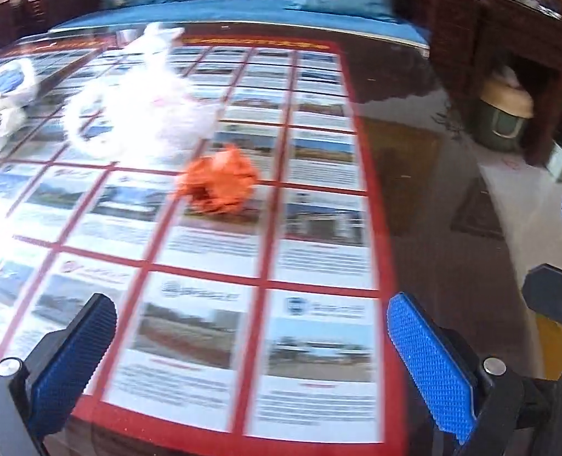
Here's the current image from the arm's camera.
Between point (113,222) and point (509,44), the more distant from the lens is point (509,44).
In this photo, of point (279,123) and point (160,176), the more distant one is point (279,123).
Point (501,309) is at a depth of 21 cm.
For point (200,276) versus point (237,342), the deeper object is point (200,276).
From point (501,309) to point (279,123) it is 29 cm.
